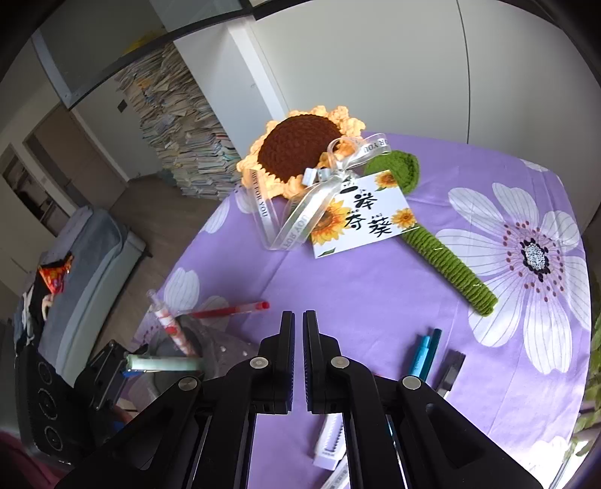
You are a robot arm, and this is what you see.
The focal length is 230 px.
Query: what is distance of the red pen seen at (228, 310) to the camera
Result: 0.252 m
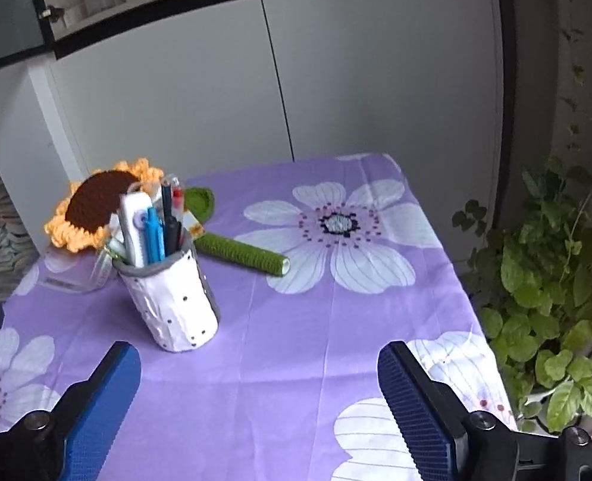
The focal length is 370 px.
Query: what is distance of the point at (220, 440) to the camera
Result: 0.235 m
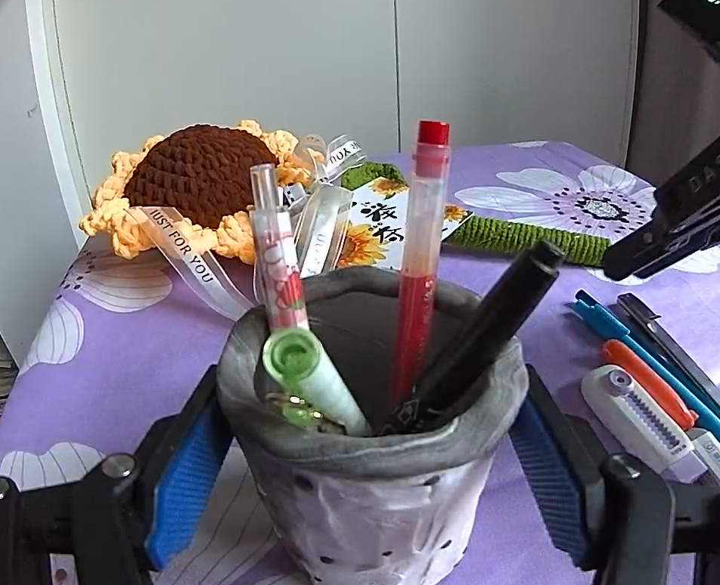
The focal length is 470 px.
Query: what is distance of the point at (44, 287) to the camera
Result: 0.628 m
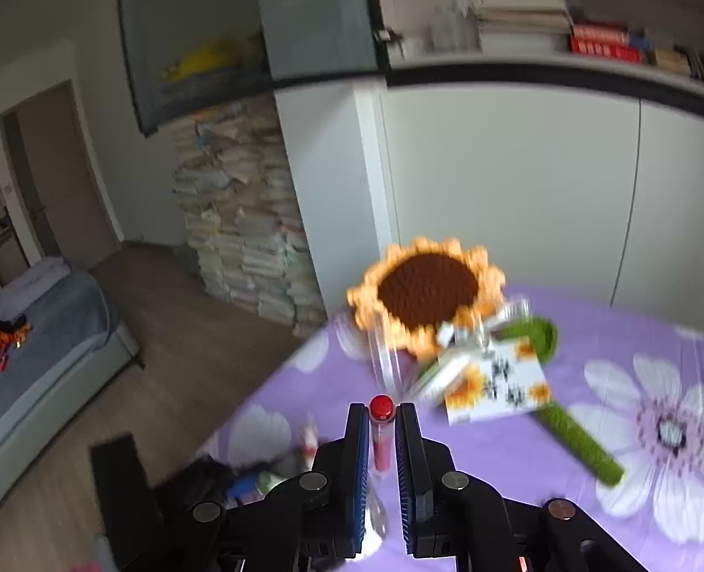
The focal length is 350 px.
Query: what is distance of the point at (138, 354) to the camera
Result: 1.313 m
